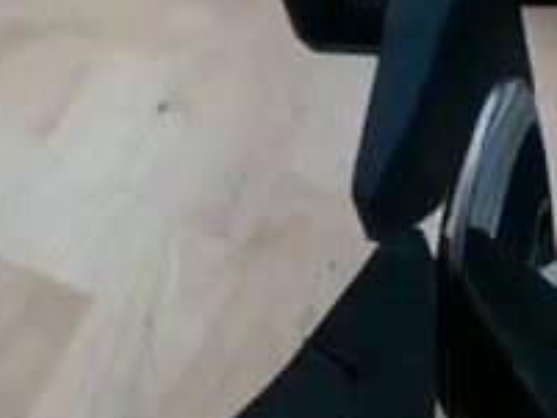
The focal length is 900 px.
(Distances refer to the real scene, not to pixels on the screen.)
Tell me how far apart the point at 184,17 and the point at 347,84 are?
86 mm

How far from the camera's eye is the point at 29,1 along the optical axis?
40.8 centimetres

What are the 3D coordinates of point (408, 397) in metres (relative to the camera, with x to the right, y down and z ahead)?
(0.010, 0.014, 0.067)

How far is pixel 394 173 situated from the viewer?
12.8 centimetres

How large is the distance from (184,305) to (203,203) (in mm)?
47

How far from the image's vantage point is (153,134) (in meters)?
0.394

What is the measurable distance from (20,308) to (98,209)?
51 mm

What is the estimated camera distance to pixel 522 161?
116 mm

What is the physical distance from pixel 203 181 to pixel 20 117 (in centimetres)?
8.0

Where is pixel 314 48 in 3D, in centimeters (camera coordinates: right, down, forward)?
(0.9, -4.1, 22.4)

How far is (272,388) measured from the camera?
0.228ft

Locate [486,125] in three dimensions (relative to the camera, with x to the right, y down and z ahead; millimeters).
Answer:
(25, -10, 106)

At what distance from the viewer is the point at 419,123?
5.17 inches

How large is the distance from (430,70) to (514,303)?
59 millimetres

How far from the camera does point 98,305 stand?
35.2 cm

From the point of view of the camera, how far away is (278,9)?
0.450 metres

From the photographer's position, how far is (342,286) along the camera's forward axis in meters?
0.385

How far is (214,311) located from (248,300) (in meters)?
0.015
